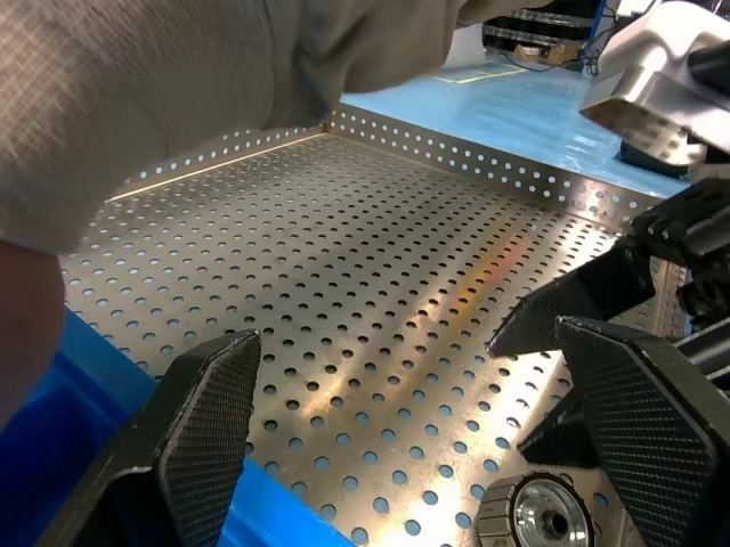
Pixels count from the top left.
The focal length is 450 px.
Input: Estimate the distance from the camera to the surface at (280, 429).
Output: 26.1 cm
Input: What distance is the surface at (187, 491) from the camera at?
Output: 6.7 cm
Input: Estimate how far from the lens the surface at (308, 250) is.
Output: 43.0 cm
Input: what depth is the surface at (334, 367) at
Output: 31.0 cm
